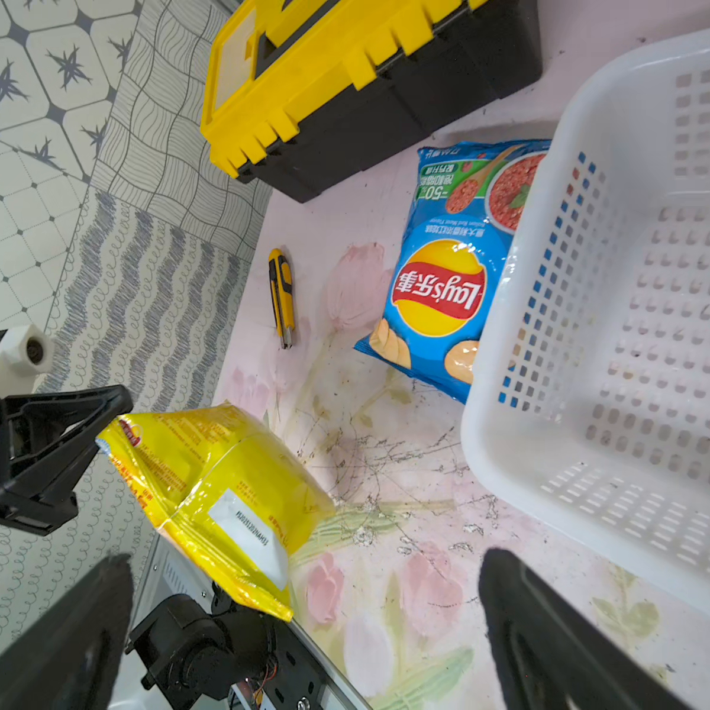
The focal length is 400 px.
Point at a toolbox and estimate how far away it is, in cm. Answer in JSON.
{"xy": [336, 80], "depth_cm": 37.3}
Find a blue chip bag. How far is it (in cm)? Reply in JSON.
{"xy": [474, 178], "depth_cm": 33.0}
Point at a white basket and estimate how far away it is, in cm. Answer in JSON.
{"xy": [675, 356], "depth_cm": 27.6}
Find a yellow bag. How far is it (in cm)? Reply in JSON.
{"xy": [218, 481], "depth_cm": 27.6}
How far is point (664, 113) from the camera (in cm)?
25.3
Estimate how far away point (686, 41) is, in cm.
22.1
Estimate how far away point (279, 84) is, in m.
0.397
